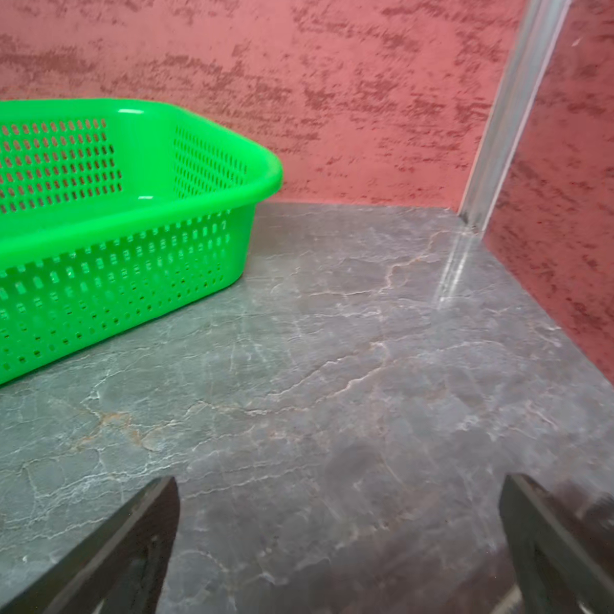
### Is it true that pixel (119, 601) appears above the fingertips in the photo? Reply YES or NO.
NO

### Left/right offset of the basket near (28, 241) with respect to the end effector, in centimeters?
left by 14.0 cm

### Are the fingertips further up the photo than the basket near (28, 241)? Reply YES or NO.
NO

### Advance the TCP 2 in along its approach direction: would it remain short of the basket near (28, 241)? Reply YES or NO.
YES

